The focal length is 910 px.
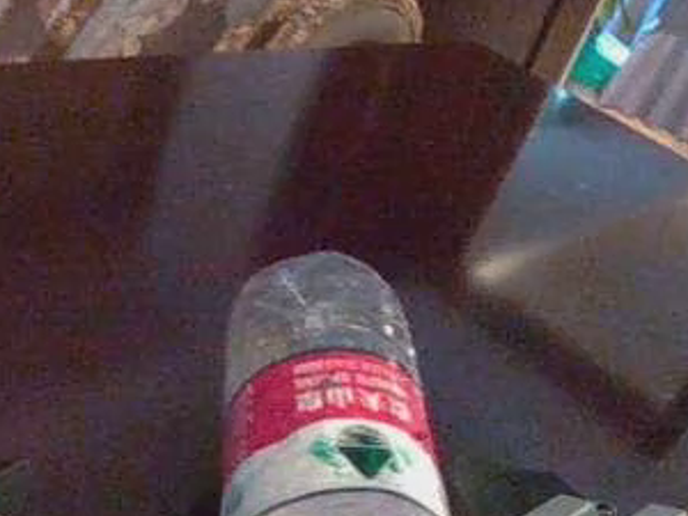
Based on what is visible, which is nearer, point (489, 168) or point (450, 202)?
point (450, 202)

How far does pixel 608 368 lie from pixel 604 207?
0.644 ft

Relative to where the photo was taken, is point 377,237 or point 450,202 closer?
point 377,237

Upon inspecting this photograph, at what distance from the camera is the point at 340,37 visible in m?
1.226

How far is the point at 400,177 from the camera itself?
0.556 metres

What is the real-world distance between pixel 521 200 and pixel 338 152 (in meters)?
0.122

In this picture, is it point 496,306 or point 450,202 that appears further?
point 450,202

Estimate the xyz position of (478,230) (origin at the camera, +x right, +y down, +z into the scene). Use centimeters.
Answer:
(7.4, -1.6, 53.5)

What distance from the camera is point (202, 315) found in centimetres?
37.5

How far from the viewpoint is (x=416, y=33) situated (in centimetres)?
134.6

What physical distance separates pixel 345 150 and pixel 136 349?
25.2cm

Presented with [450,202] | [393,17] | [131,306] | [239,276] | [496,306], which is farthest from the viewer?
[393,17]

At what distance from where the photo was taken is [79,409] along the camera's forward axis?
1.002 ft

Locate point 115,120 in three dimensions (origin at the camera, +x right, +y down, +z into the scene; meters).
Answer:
(-0.126, -0.076, 0.487)

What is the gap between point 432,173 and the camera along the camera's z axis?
1.898 feet

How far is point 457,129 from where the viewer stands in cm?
65.4

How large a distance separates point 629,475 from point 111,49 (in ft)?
3.013

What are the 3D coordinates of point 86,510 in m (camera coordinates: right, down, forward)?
(-0.080, 0.079, 0.272)

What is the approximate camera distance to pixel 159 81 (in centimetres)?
54.5

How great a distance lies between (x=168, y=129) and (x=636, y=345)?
272mm

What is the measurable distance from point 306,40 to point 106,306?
34.16 inches

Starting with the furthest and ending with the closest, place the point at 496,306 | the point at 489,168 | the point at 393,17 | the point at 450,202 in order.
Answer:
the point at 393,17
the point at 489,168
the point at 450,202
the point at 496,306

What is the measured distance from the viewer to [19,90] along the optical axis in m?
0.474
